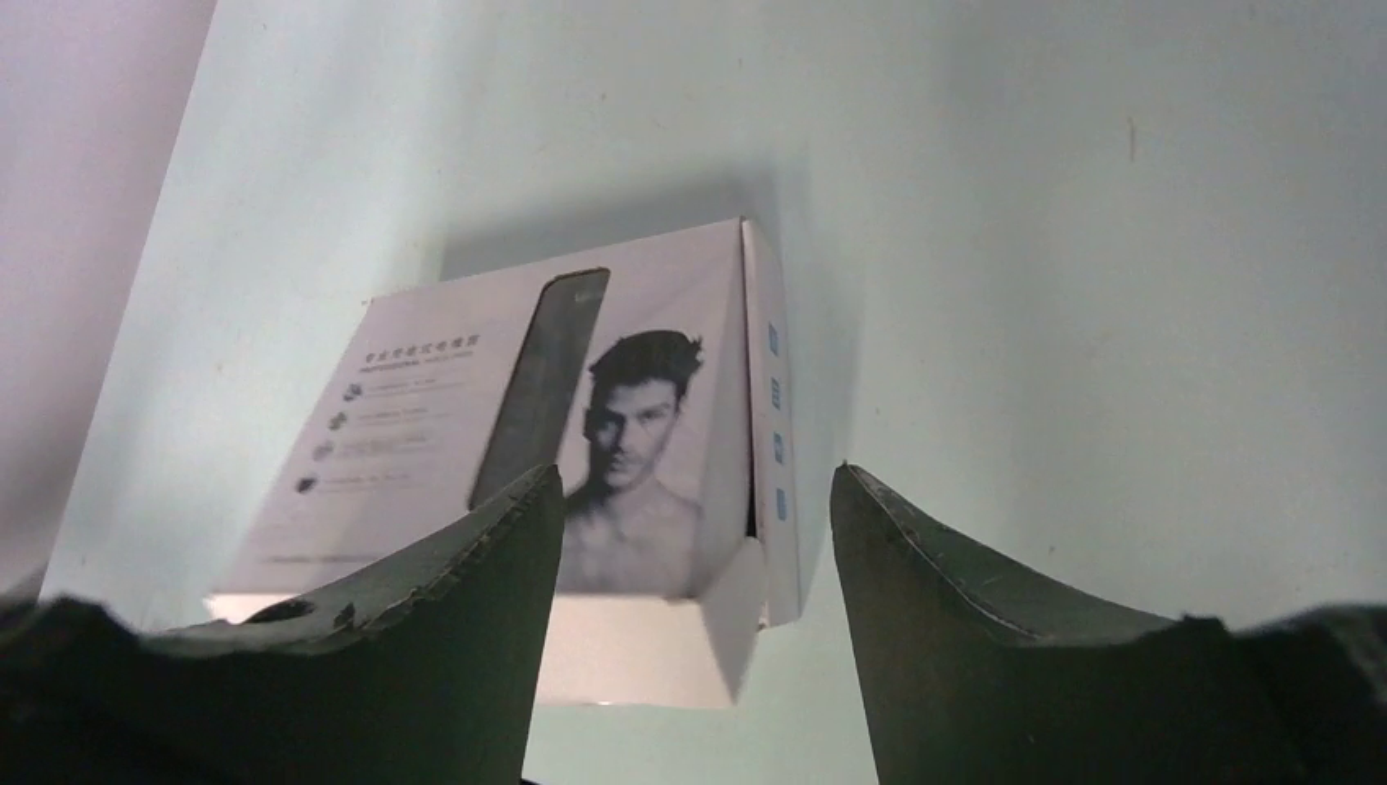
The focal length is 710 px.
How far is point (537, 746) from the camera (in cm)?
41.3
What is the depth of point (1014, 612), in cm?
7.1
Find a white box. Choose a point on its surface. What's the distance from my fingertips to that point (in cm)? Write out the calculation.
Where the fingertips would meet: at (696, 476), depth ≈ 14.9 cm
White box: at (614, 376), depth ≈ 33.3 cm
Forward = object depth - fingertip depth = 33.3 - 14.9 = 18.4 cm
Right of the fingertips ≈ -4.0 cm
Down from the fingertips ≈ -2.6 cm
Distance = √(forward² + right² + down²) = √(18.4² + (-4.0)² + (-2.6)²) = 19.0 cm
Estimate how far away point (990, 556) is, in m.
0.093
